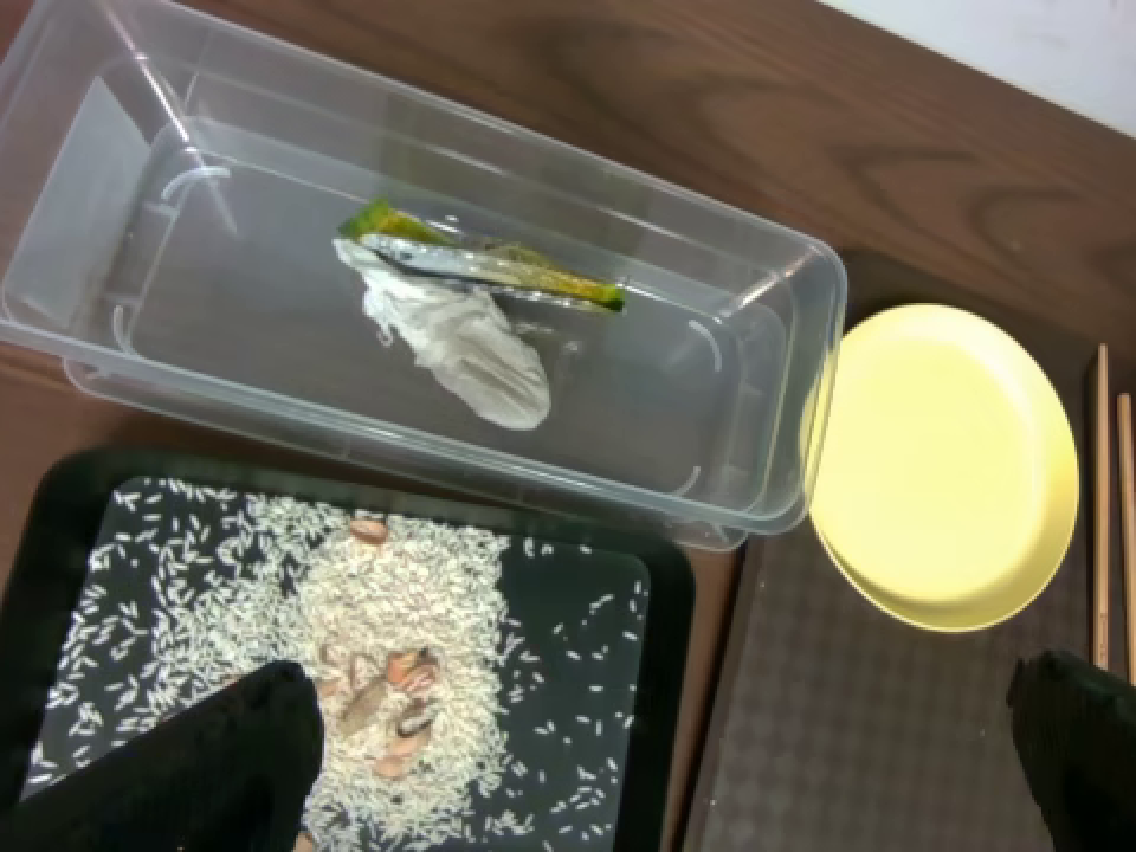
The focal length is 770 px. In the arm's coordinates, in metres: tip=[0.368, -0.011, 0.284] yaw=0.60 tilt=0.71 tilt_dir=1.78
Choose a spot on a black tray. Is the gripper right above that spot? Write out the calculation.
Black tray: pixel (3, 720)
Going straight down, the gripper lands at: (464, 607)
Gap right in the image ≈ -0.175 m
Gap up in the image ≈ -0.043 m
Image right, in the arm's axes = (cos(yaw), sin(yaw)) = (cos(0.60), sin(0.60)) = (0.825, 0.565)
Image up, in the arm's axes = (-sin(yaw), cos(yaw)) = (-0.565, 0.825)
Move = gap right × image right + gap up × image up = -0.175 × (0.825, 0.565) + (-0.043) × (-0.565, 0.825) = (-0.120, -0.134) m
Target = tip + move = (0.368, -0.011) + (-0.120, -0.134) = (0.248, -0.145) m
Length of the move = √((-0.120)² + (-0.134)²) = 0.180 m
Lined up (within 0.02 m)? 0.180 ≥ 0.02, so no
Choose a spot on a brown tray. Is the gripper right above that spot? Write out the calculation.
Brown tray: pixel (860, 756)
Going straight down, the gripper lands at: (464, 607)
Gap right in the image ≈ 0.211 m
Gap up in the image ≈ -0.079 m
Image right, in the arm's axes = (cos(yaw), sin(yaw)) = (cos(0.60), sin(0.60)) = (0.825, 0.565)
Image up, in the arm's axes = (-sin(yaw), cos(yaw)) = (-0.565, 0.825)
Move = gap right × image right + gap up × image up = 0.211 × (0.825, 0.565) + (-0.079) × (-0.565, 0.825) = (0.219, 0.054) m
Target = tip + move = (0.368, -0.011) + (0.219, 0.054) = (0.587, 0.043) m
Length of the move = √(0.219² + 0.054²) = 0.226 m
Lined up (within 0.02 m)? 0.226 ≥ 0.02, so no
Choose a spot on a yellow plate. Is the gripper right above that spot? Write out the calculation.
Yellow plate: pixel (945, 500)
Going straight down, the gripper lands at: (464, 607)
Gap right in the image ≈ 0.271 m
Gap up in the image ≈ 0.060 m
Image right, in the arm's axes = (cos(yaw), sin(yaw)) = (cos(0.60), sin(0.60)) = (0.825, 0.565)
Image up, in the arm's axes = (-sin(yaw), cos(yaw)) = (-0.565, 0.825)
Move = gap right × image right + gap up × image up = 0.271 × (0.825, 0.565) + 0.060 × (-0.565, 0.825) = (0.190, 0.203) m
Target = tip + move = (0.368, -0.011) + (0.190, 0.203) = (0.558, 0.192) m
Length of the move = √(0.190² + 0.203²) = 0.278 m
Lined up (within 0.02 m)? 0.278 ≥ 0.02, so no
